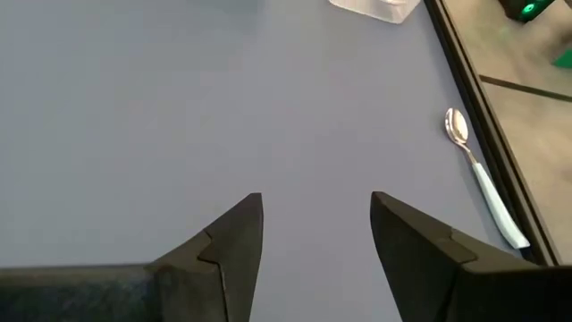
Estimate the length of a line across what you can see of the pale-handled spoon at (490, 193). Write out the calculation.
Physical span ≈ 15.5 cm
Edges: (447, 110), (519, 247)
Span in pixels = sqrt((519 - 447)^2 + (247 - 110)^2) = 155 px
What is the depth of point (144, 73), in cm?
25.8
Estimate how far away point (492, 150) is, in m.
0.324
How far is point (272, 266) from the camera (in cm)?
21.1
